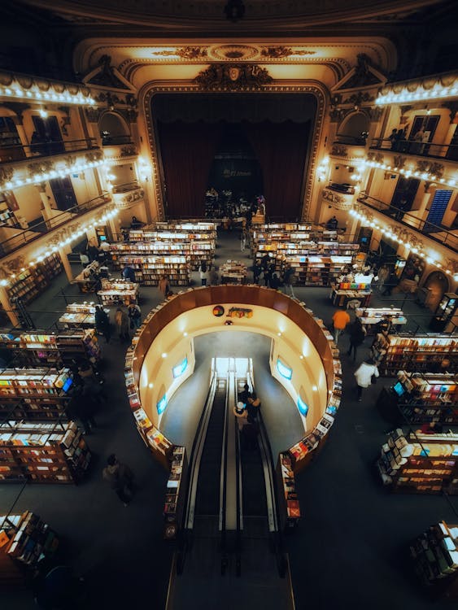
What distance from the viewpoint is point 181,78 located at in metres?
15.3

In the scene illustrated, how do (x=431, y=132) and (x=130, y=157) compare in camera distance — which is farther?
(x=130, y=157)

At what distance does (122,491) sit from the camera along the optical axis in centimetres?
568

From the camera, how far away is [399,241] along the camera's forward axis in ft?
39.3

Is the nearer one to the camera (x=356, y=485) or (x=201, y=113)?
(x=356, y=485)

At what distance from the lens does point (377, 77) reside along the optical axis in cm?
1276

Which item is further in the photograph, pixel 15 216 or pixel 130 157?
pixel 130 157

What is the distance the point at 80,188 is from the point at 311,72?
1338 centimetres

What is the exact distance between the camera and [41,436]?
593cm

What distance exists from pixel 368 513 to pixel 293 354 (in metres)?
5.11

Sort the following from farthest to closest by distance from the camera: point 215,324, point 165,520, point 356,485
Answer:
point 215,324 > point 356,485 > point 165,520

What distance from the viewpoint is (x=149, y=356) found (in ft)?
28.8

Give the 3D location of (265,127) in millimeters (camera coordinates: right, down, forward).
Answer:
(2129, -10339, 16828)

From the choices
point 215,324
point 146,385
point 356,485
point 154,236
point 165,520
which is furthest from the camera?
point 154,236

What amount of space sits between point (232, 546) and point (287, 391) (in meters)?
6.23

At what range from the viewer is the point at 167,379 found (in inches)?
403

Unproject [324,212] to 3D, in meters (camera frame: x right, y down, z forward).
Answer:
(5.94, -5.71, 17.91)

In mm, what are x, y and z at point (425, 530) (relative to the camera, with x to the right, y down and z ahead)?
(3677, 4234, 5426)

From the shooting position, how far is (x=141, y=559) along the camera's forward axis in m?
5.12

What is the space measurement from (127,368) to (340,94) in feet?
55.7

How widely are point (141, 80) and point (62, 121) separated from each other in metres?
5.04

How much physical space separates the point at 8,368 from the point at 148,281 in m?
6.34

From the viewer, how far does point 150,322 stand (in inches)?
351
